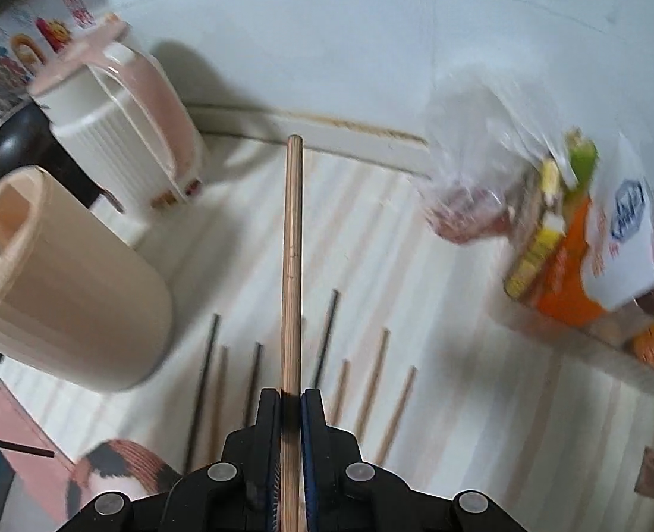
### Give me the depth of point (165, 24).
Roughly 354 mm.

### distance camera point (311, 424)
About 99 mm.

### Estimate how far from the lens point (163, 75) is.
It's 285 mm away.

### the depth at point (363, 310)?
Looks like 348 mm.

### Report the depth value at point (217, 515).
It's about 63 mm away.

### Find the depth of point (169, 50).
Looks like 396 mm.

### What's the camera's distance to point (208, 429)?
Around 307 mm.

